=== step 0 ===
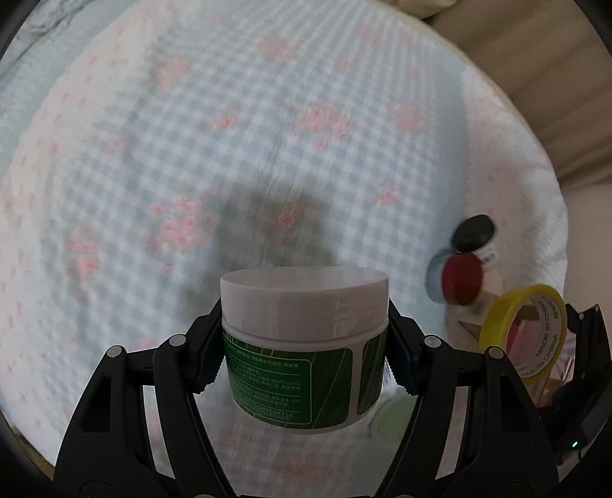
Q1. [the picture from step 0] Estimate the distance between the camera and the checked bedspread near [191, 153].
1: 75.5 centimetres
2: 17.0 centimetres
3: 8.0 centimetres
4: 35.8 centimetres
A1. 2

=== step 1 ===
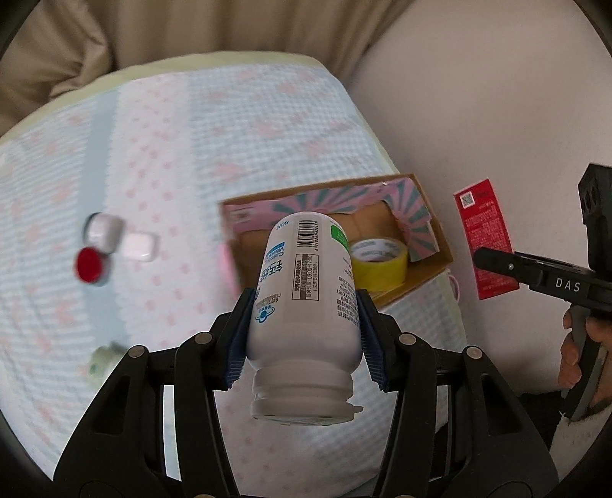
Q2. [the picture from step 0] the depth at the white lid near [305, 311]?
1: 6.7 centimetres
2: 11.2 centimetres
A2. 1

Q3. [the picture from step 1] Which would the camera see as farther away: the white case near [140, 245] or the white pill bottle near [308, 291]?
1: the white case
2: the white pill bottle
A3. 1

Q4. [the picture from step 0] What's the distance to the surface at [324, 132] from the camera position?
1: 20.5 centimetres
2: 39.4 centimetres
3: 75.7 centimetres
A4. 1

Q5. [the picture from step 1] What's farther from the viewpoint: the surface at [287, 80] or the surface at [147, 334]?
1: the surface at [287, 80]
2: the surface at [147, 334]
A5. 1

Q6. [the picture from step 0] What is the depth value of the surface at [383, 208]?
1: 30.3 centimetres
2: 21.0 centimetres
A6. 2

